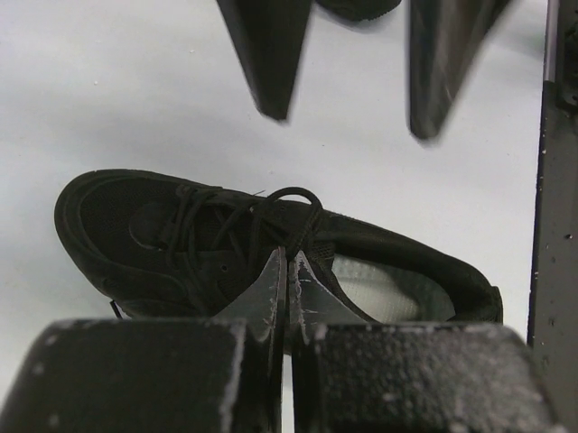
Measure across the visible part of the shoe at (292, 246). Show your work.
True size ≈ 22.4 cm
Endpoints: (63, 242), (433, 249)
Apparent size = sqrt((433 - 63)^2 + (249 - 242)^2) = 370 px
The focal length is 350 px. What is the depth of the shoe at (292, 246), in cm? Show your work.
Depth = focal length * true size / apparent size = 350 * 22.4 / 370 = 21.2 cm
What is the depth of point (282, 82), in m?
0.13
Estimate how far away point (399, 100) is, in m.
0.36
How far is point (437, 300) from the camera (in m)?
0.23
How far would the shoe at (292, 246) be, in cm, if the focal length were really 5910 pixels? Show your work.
Depth = focal length * true size / apparent size = 5910 * 22.4 / 370 = 357.8 cm
